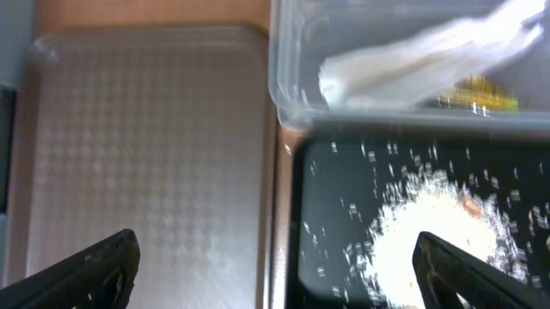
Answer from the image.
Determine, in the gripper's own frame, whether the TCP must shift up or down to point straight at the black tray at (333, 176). Down.
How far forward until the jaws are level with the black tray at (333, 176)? 17.7 centimetres.
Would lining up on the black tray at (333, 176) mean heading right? Yes.
